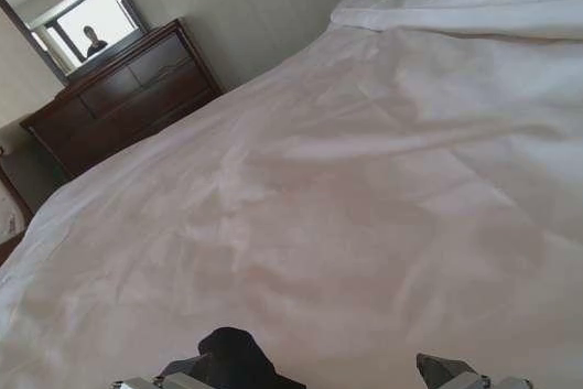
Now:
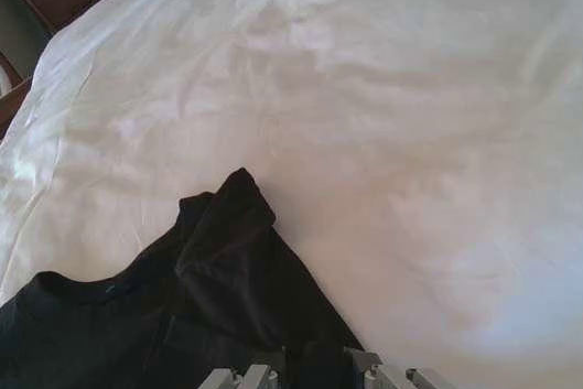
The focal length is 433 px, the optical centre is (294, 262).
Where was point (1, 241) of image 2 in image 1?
out of view
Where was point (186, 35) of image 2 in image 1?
[147, 212]
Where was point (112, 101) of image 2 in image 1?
[70, 273]
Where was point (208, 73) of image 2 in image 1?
[149, 258]
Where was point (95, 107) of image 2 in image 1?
[55, 277]
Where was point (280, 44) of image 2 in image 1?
[209, 238]
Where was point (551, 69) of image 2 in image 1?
[415, 303]
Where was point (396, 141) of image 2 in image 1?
[275, 364]
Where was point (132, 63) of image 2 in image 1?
[98, 234]
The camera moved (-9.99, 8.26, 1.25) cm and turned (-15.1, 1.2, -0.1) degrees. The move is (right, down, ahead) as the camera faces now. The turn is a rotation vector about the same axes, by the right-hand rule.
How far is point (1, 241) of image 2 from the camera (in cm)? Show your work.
In image 1: out of view, so can't triangulate
Depth by eye ≈ 53.3 cm
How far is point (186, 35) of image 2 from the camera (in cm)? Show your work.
In image 1: (147, 212)
Lens distortion: small
With the camera's turn undone = (147, 212) rotated by (15.1, -1.2, 0.1) degrees = (126, 89)
Shift in x = 126 - 186 = -60 px
Pixels from centre = 126 - 294 = -168 px
Depth = (focal length * move right - pixels from centre * move ahead) / shift = (433 * (-9.99) - (-168) * 1.25) / (-60) = (-4325.67 - (-210)) / (-60) = -4115.67 / (-60) = 68.6 cm
